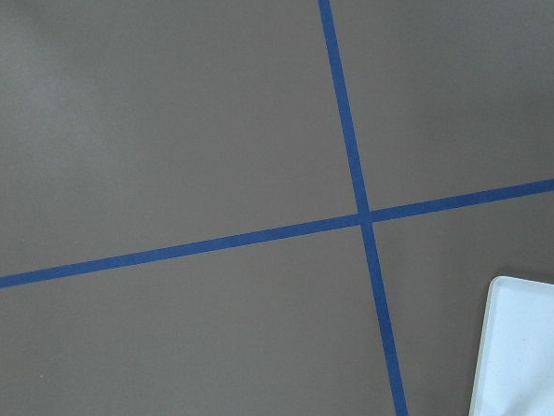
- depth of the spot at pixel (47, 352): 39 centimetres
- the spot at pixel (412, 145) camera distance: 38 centimetres
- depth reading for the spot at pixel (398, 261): 37 centimetres
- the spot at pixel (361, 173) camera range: 38 centimetres
